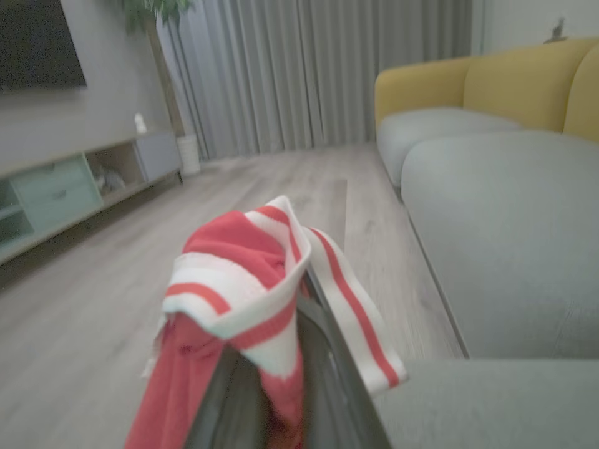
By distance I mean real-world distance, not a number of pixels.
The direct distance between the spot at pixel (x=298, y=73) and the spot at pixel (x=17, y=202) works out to 274.1 cm.
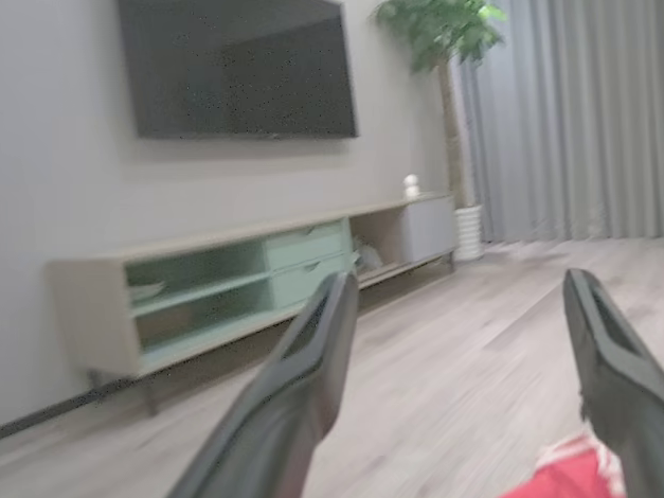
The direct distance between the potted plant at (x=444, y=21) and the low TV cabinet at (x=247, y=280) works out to 206.7 cm.
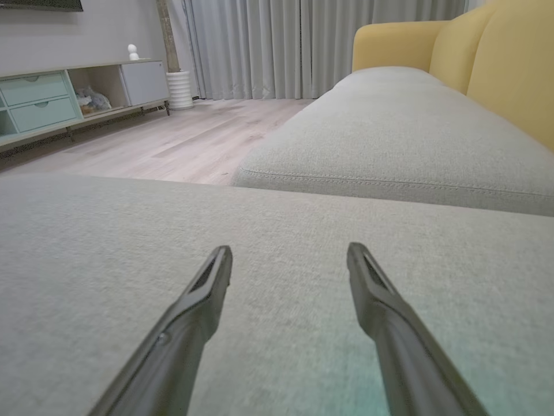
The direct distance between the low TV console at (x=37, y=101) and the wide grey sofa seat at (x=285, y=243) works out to 230.5 cm.
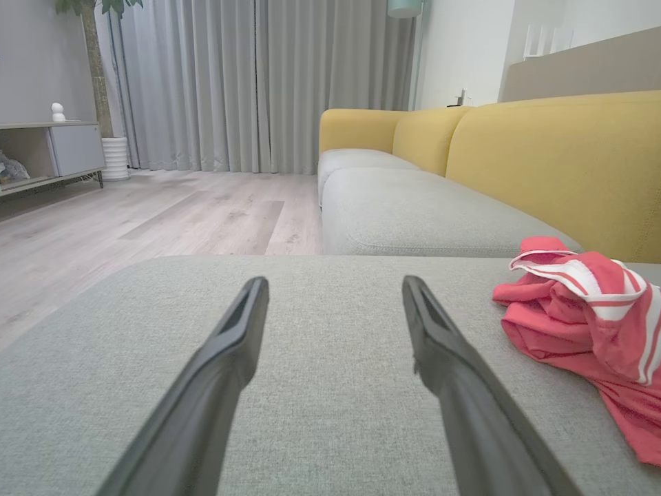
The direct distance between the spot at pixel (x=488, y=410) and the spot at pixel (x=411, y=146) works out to 239.9 cm.
